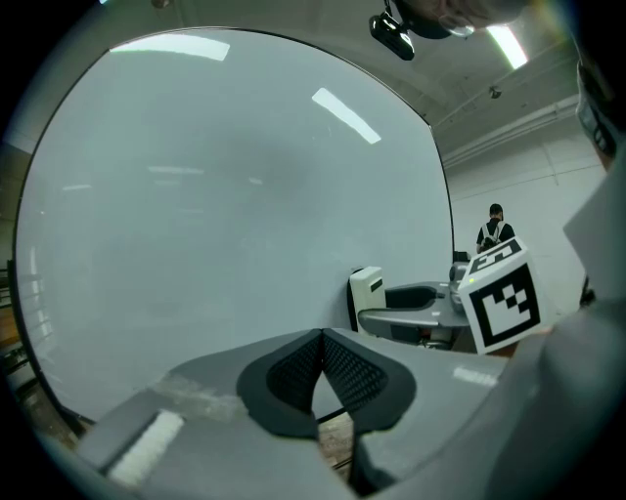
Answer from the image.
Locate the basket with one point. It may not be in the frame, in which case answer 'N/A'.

N/A

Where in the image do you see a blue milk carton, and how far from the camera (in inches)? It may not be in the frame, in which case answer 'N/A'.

N/A

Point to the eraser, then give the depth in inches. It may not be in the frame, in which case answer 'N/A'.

(366, 295), 7 in

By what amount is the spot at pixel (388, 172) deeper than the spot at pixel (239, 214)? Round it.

4 in

